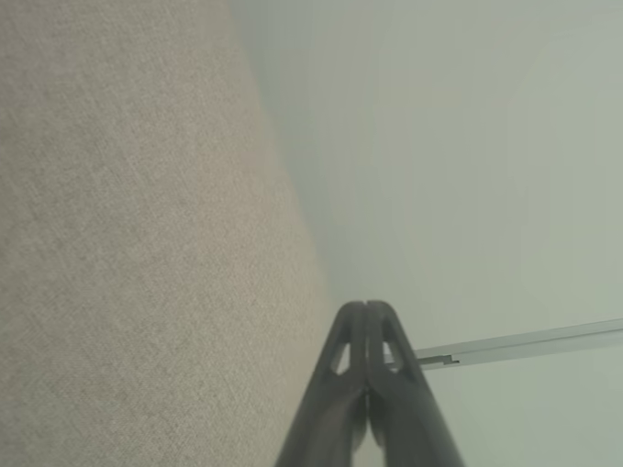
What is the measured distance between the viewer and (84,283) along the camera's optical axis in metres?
0.195

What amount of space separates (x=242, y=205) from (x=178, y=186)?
0.077 meters

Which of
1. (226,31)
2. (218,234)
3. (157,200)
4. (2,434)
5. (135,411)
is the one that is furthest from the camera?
(226,31)

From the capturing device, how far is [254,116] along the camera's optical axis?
40.6 cm

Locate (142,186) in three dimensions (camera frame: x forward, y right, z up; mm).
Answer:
(238, -83, 23)

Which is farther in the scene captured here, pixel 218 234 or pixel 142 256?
pixel 218 234

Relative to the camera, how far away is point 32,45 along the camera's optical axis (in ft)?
0.639

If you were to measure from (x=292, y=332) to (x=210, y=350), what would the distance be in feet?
0.390

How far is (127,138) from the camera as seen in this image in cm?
23.5

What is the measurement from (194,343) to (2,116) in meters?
0.134

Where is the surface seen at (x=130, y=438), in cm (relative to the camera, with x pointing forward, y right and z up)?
(20.1, -7.7, -8.8)

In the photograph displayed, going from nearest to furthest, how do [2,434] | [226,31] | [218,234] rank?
[2,434]
[218,234]
[226,31]

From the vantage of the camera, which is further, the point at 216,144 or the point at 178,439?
the point at 216,144

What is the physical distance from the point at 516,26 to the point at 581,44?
91 mm

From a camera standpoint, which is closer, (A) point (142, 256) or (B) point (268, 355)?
(A) point (142, 256)

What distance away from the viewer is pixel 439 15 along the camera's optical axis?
23.28 inches

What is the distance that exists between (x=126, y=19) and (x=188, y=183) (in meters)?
0.091

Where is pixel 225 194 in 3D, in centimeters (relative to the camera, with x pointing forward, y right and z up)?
(31.7, -5.7, 2.6)

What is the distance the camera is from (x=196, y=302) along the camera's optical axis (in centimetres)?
26.0

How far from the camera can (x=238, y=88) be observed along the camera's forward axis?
38.4 centimetres

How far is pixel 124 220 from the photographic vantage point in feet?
0.725

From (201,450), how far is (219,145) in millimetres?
194

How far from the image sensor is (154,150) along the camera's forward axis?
25.3cm
